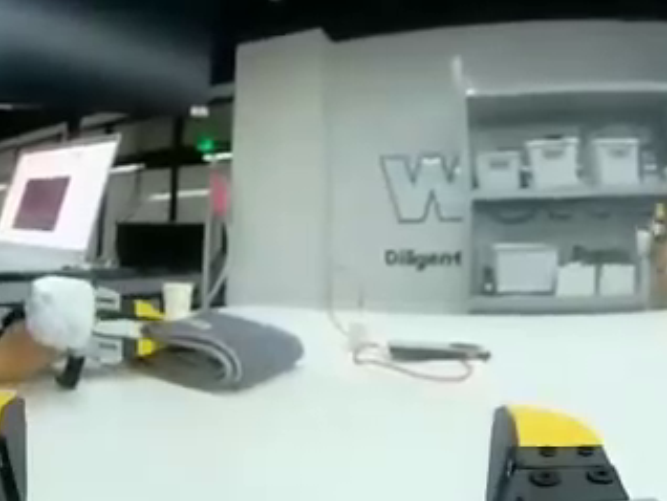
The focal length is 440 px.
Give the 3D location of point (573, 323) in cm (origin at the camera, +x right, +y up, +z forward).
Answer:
(62.3, -19.8, 101.6)

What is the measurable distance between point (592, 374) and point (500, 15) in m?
2.95

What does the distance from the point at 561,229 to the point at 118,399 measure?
111.17 inches

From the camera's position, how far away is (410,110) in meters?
2.98

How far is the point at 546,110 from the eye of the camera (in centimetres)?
239.8

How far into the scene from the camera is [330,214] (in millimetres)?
3084

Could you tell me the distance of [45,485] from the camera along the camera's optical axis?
214 millimetres

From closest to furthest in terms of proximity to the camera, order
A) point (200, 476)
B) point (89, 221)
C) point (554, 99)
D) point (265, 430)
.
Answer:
point (200, 476)
point (265, 430)
point (89, 221)
point (554, 99)

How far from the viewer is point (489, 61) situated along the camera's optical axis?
2.81 m

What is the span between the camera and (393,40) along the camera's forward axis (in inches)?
118.14

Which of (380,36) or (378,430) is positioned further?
(380,36)

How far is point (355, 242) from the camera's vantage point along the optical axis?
10.019ft

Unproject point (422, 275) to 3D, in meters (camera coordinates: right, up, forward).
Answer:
(0.604, -0.175, 2.964)

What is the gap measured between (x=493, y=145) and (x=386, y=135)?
758 mm

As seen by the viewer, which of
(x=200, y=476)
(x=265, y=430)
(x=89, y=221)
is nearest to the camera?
(x=200, y=476)

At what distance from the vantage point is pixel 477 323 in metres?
1.08

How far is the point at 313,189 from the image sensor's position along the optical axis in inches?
116.53

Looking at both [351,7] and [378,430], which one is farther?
[351,7]

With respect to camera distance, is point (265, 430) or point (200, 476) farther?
point (265, 430)

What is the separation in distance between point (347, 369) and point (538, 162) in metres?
1.97

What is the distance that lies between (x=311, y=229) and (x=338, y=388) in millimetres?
2451

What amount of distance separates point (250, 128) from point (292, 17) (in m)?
0.91

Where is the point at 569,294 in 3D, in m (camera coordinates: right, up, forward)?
(1.342, -0.273, 2.254)
